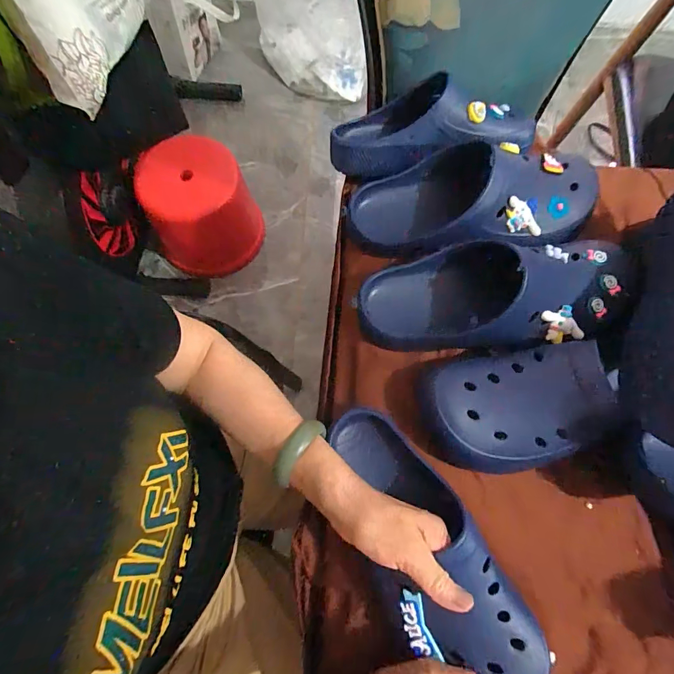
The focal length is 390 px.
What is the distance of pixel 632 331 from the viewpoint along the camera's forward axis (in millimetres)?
404

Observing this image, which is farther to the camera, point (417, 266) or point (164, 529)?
point (417, 266)

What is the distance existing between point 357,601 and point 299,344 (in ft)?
2.316

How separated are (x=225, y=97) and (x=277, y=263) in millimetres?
671

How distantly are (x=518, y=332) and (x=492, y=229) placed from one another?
0.405 ft

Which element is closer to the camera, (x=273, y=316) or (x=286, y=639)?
(x=286, y=639)

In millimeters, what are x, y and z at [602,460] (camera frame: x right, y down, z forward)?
(263, 122, 390)

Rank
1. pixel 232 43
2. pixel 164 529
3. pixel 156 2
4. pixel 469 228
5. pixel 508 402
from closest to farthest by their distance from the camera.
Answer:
pixel 164 529
pixel 508 402
pixel 469 228
pixel 156 2
pixel 232 43

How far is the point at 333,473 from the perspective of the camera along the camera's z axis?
1.061ft

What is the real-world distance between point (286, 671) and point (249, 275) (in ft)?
3.010

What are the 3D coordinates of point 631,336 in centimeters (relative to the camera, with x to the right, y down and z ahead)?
(30.0, 0.0, 40.1)

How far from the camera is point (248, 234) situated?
110.6 cm

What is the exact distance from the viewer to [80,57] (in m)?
0.389

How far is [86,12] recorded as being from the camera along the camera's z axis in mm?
403

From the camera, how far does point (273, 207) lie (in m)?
1.228

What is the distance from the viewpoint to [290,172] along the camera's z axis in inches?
50.10

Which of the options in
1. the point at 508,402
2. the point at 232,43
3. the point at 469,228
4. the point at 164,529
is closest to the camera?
the point at 164,529

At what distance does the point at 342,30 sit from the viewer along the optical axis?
4.072 ft

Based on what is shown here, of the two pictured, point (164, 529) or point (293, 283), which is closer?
point (164, 529)

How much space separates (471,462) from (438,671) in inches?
6.67

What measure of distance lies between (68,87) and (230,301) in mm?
730

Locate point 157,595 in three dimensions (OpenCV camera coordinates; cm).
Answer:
(-12.9, 18.7, 28.5)

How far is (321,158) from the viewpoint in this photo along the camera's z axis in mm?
1276
